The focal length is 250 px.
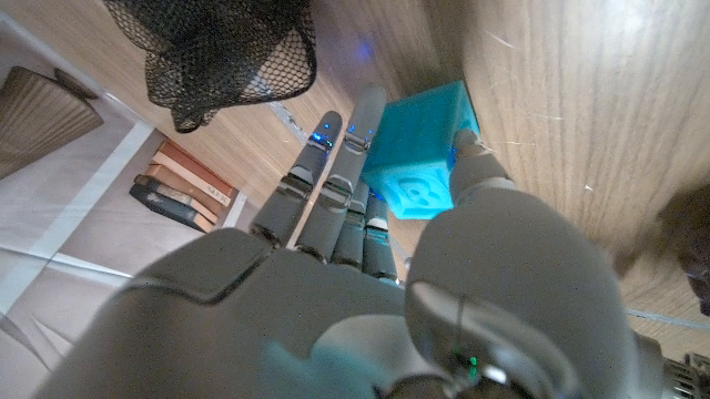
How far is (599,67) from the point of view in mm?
120

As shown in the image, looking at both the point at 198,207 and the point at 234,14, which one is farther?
the point at 198,207

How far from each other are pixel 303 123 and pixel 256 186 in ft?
0.723

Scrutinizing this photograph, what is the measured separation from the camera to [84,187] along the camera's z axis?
307 millimetres

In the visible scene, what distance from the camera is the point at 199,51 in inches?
6.50

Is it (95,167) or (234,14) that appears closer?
(234,14)

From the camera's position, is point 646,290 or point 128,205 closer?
point 646,290

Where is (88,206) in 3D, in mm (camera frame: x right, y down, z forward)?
(-340, -2, 309)

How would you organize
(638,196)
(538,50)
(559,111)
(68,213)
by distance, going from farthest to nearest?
(68,213) → (638,196) → (559,111) → (538,50)

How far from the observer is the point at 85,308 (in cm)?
30.7

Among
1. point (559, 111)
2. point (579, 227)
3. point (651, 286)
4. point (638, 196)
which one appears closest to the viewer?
point (559, 111)

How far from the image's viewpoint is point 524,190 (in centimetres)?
20.4

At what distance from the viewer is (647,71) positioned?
115 millimetres

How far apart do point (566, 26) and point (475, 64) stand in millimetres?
39

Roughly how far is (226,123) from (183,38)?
0.426 feet

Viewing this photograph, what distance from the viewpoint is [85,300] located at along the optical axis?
0.307 metres

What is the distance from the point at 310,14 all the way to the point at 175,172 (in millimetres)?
357

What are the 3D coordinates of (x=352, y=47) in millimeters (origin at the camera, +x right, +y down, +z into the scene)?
(-5, -94, 156)

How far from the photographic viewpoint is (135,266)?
0.343 metres

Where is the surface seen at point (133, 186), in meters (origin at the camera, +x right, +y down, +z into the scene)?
(-0.313, -0.028, 0.342)

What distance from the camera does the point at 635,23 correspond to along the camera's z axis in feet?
0.339

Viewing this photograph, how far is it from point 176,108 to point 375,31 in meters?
0.144

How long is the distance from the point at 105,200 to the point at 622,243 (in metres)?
0.570
